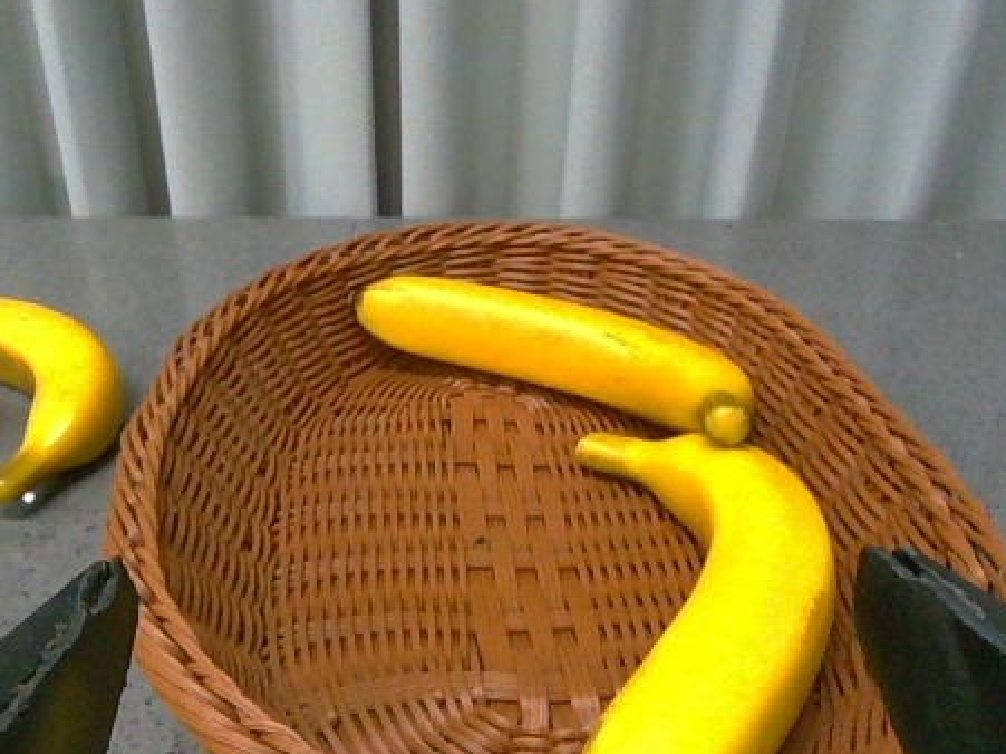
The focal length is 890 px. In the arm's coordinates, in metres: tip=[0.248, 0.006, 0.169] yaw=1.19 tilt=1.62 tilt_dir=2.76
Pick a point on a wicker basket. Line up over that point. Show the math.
Wicker basket: at (400, 605)
Where the gripper would land: below the image
Error right in the image ~ -0.010 m
Error up in the image ~ 0.150 m
Image right, in the arm's axes = (cos(yaw), sin(yaw)) = (cos(1.19), sin(1.19)) = (0.372, 0.928)
Image up, in the arm's axes = (-sin(yaw), cos(yaw)) = (-0.928, 0.372)
Move = error right * image right + error up * image up = -0.010 * (0.372, 0.928) + 0.150 * (-0.928, 0.372) = (-0.143, 0.047) m
Target = tip + move = (0.248, 0.006) + (-0.143, 0.047) = (0.105, 0.053) m
Length of the move = sqrt((-0.143)**2 + 0.047**2) = 0.151 m
Lined up before moving (within 0.02 m)? 0.151 >= 0.02, so no
